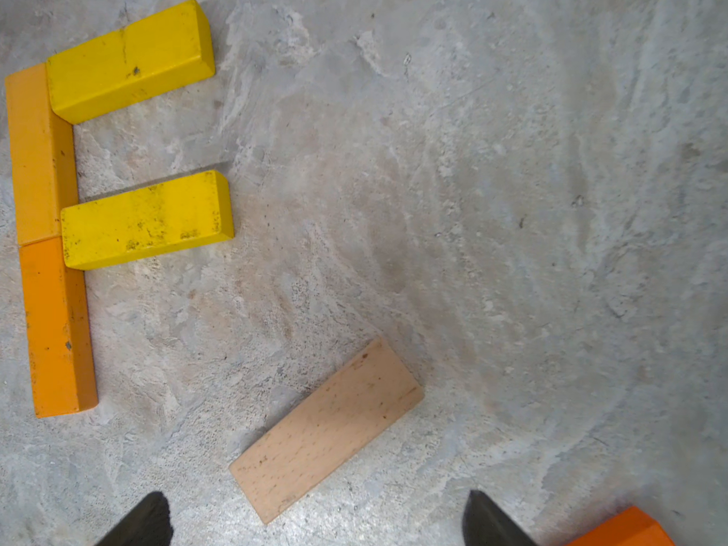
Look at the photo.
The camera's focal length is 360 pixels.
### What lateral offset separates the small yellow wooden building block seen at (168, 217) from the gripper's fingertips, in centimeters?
left 7.3 centimeters

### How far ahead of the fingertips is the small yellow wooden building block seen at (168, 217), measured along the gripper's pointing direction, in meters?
0.115 meters

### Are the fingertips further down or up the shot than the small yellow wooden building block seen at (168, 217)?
down

